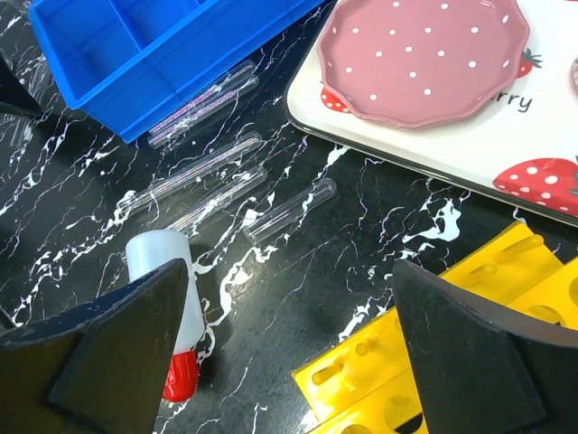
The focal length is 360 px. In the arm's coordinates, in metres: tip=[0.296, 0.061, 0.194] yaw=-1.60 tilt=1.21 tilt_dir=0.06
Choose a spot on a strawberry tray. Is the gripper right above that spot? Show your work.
Strawberry tray: pixel (512, 153)
Going straight down, the gripper lands at: (337, 307)
Error right in the image ≈ 0.164 m
Error up in the image ≈ 0.130 m
Image right, in the arm's axes = (cos(yaw), sin(yaw)) = (cos(-1.60), sin(-1.60)) = (-0.029, -1.000)
Image up, in the arm's axes = (-sin(yaw), cos(yaw)) = (1.000, -0.029)
Move = error right * image right + error up * image up = 0.164 * (-0.029, -1.000) + 0.130 * (1.000, -0.029) = (0.125, -0.168) m
Target = tip + move = (0.296, 0.061) + (0.125, -0.168) = (0.421, -0.107) m
Length of the move = sqrt(0.125^2 + (-0.168)^2) = 0.209 m
Lined up (within 0.02 m)? 0.209 >= 0.02, so no
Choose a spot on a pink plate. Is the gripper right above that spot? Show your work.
Pink plate: pixel (410, 63)
Going straight down, the gripper lands at: (337, 307)
Error right in the image ≈ 0.086 m
Error up in the image ≈ 0.237 m
Image right, in the arm's axes = (cos(yaw), sin(yaw)) = (cos(-1.60), sin(-1.60)) = (-0.029, -1.000)
Image up, in the arm's axes = (-sin(yaw), cos(yaw)) = (1.000, -0.029)
Move = error right * image right + error up * image up = 0.086 * (-0.029, -1.000) + 0.237 * (1.000, -0.029) = (0.235, -0.093) m
Target = tip + move = (0.296, 0.061) + (0.235, -0.093) = (0.531, -0.032) m
Length of the move = sqrt(0.235^2 + (-0.093)^2) = 0.253 m
Lined up (within 0.02 m)? 0.253 >= 0.02, so no
